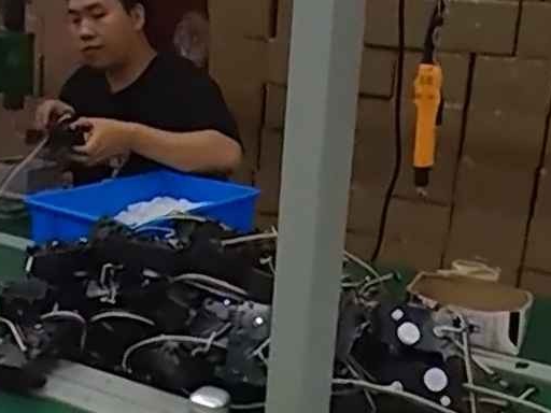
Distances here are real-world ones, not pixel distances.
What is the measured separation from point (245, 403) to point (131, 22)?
44.35 inches

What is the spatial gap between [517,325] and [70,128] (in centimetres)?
97.8

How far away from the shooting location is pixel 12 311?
970 mm

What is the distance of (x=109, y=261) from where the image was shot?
3.251 feet

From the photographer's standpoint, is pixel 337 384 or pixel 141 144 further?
pixel 141 144

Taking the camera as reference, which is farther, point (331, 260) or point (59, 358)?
point (59, 358)

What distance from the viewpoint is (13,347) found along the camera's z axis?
35.34 inches

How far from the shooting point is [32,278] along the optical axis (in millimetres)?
1021

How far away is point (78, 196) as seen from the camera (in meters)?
1.576

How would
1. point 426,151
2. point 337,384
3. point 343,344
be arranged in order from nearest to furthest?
point 337,384, point 343,344, point 426,151

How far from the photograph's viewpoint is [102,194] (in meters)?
1.575

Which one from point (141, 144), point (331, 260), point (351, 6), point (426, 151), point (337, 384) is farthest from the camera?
point (141, 144)

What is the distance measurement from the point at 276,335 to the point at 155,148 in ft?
3.428

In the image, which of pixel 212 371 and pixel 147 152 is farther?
pixel 147 152

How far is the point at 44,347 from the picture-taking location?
0.915 m

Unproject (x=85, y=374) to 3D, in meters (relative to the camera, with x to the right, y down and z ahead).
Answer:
(-0.239, 0.212, 0.955)

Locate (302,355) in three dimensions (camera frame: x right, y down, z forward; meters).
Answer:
(0.028, 0.150, 0.763)

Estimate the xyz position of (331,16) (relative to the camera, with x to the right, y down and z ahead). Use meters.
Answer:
(0.048, -0.162, 0.648)

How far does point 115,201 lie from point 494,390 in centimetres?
91.1

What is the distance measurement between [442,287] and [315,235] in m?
0.536

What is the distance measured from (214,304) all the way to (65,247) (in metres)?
0.264

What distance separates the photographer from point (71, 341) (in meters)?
0.977

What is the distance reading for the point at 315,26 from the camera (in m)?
0.648
